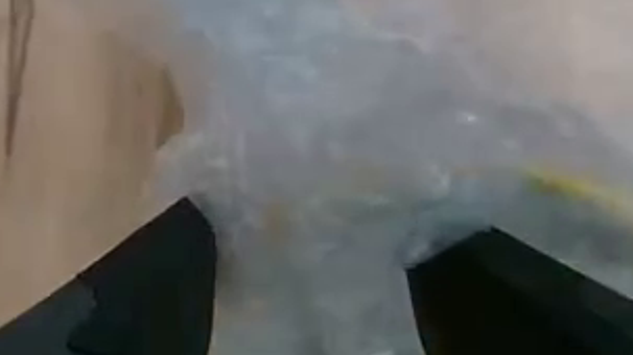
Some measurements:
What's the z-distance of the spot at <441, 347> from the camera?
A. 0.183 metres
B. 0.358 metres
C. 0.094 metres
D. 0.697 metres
C. 0.094 metres
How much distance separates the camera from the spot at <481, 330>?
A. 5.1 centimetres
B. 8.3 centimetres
B. 8.3 centimetres
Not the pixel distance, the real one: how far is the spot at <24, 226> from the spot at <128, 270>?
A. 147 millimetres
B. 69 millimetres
A. 147 millimetres
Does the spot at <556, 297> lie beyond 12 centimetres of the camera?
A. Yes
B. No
B. No
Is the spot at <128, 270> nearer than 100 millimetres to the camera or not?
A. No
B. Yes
B. Yes
